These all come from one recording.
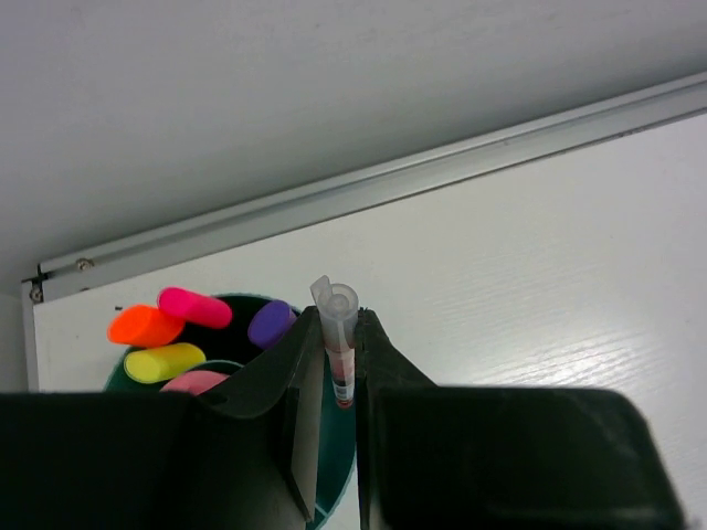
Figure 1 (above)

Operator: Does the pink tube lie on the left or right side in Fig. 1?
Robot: Left.
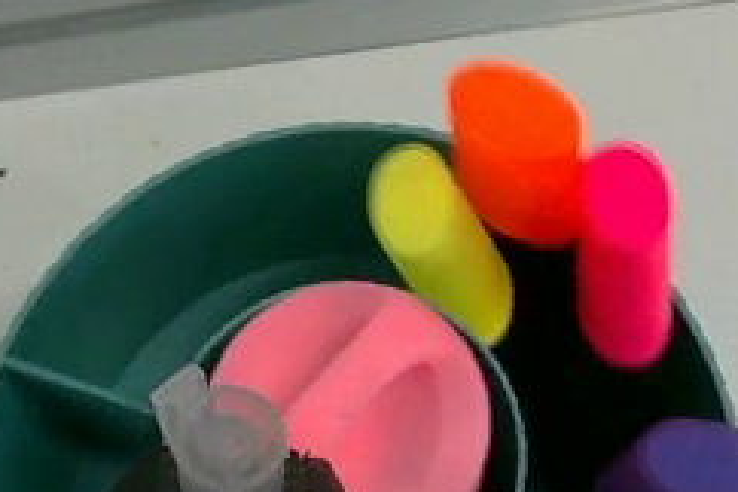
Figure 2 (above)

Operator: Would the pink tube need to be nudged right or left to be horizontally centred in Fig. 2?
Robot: Left.
